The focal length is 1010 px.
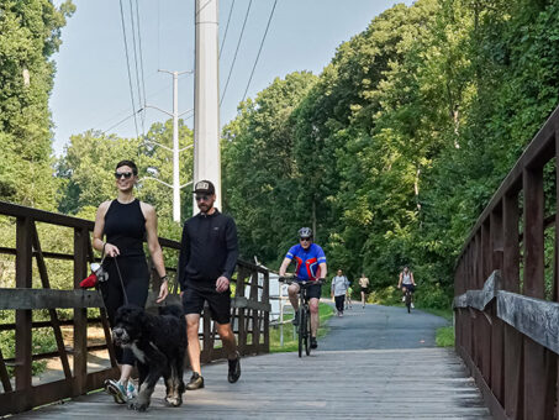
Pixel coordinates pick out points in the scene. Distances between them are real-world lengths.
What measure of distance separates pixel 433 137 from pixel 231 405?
47455 mm

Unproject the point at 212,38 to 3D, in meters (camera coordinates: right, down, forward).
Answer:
(-0.97, -2.48, 14.72)

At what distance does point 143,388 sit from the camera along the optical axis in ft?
22.9

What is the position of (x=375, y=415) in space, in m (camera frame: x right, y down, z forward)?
(0.63, 1.35, 6.68)

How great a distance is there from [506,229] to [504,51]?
19.9m

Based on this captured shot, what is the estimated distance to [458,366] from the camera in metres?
11.4

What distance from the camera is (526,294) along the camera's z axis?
15.2 feet

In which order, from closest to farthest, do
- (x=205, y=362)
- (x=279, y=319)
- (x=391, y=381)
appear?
1. (x=391, y=381)
2. (x=205, y=362)
3. (x=279, y=319)

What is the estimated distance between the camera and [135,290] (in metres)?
7.23

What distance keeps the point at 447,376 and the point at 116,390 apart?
394 cm

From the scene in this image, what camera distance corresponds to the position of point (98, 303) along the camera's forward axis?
314 inches

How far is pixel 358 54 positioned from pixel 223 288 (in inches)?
2205

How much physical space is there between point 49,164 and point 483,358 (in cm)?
4384

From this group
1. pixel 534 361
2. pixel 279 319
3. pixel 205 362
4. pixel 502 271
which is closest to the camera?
pixel 534 361

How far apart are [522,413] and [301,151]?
2627 inches

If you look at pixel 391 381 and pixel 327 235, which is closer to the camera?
pixel 391 381

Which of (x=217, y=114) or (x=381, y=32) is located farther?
(x=381, y=32)

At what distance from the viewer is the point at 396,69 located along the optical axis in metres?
58.2

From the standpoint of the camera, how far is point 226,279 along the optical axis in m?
8.63

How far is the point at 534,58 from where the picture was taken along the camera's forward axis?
64.4 feet

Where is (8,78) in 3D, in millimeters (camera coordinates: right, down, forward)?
(-12561, -6082, 46681)

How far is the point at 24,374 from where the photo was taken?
6575 millimetres

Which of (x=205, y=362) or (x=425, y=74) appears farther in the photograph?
(x=425, y=74)
